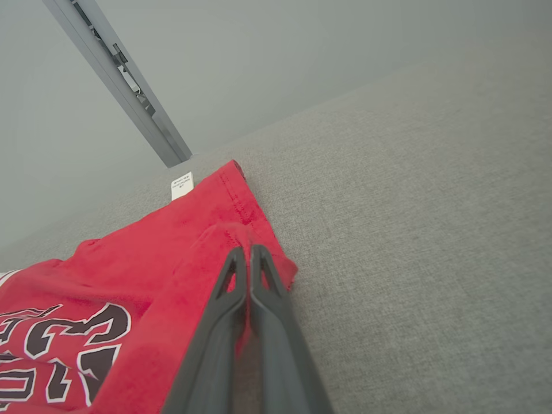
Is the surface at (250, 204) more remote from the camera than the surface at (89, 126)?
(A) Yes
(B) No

B

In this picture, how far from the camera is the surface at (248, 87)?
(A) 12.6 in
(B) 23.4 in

B

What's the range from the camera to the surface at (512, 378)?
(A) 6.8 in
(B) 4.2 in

B

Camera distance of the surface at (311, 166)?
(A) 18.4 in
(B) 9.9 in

B

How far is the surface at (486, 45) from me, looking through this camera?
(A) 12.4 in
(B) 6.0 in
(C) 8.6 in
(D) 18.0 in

A

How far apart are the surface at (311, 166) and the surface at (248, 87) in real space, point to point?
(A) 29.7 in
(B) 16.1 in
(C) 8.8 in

B

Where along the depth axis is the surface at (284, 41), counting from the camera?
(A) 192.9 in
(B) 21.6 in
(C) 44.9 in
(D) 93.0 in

B

